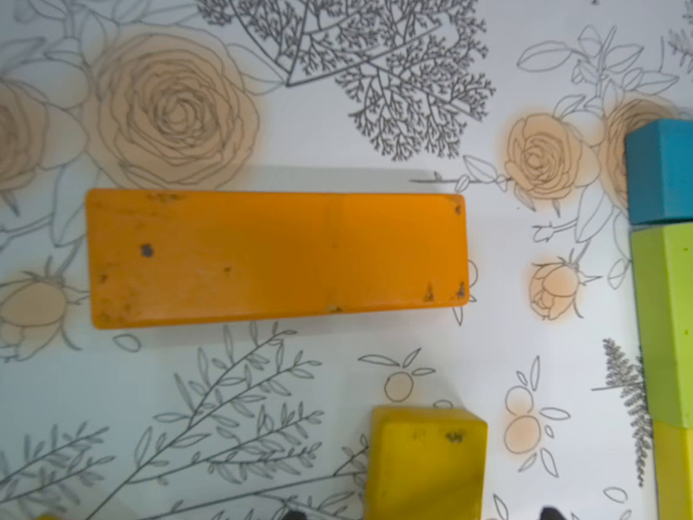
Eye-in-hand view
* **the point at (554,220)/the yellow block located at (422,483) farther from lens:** the point at (554,220)
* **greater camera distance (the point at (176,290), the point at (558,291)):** the point at (558,291)
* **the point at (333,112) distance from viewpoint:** 12.0 cm
